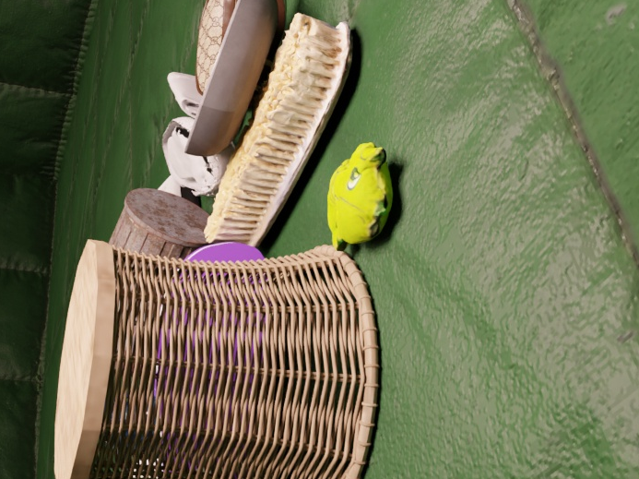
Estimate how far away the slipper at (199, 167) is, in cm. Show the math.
Edge pixels: (161, 139), (226, 167)
True size parallel to the image plane: about 8.3 cm
Size in the image = sqrt((226 - 161)^2 + (167 - 139)^2) = 71 px
Focal length: about 850 px
Depth = focal length * true size / size in the image = 850 * 8.3 / 71 = 99.4 cm
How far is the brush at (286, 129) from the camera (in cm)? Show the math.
Edge pixels: (329, 24), (234, 240)
True size parallel to the image plane: about 21.8 cm
Size in the image = sqrt((329 - 234)^2 + (240 - 24)^2) = 236 px
Depth = focal length * true size / size in the image = 850 * 21.8 / 236 = 78.5 cm
